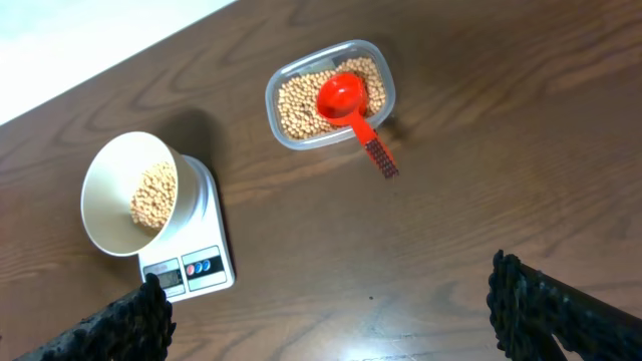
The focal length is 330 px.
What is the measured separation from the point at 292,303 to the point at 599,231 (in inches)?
14.65

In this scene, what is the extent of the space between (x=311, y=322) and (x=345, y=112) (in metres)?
0.28

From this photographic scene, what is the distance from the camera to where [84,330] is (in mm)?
64

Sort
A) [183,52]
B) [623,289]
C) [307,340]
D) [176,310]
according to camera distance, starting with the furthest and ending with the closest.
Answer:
[183,52]
[176,310]
[307,340]
[623,289]

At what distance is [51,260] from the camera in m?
0.59

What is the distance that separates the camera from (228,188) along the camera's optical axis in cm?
50.5

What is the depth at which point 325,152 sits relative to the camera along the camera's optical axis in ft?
1.53

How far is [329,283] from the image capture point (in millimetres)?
434

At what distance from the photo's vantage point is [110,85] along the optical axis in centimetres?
62.0

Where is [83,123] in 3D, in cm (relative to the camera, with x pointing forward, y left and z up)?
(62.7, 45.6, 10.7)

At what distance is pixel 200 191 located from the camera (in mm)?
472

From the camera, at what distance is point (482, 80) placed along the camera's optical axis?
0.42 meters

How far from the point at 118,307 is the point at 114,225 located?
471 millimetres

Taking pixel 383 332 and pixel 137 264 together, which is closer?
pixel 383 332

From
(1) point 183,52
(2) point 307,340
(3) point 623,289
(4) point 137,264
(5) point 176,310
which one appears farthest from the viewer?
(1) point 183,52

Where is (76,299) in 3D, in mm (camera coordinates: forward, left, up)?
(562, 421, -210)

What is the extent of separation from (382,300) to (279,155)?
246mm

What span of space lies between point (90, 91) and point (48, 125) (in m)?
0.12

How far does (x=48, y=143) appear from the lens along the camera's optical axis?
0.65 meters

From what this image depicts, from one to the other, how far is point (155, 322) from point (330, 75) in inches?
15.42

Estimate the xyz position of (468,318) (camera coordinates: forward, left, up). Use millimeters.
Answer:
(377, -176, -163)

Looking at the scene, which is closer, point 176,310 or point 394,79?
point 394,79

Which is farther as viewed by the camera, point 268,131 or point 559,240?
point 268,131
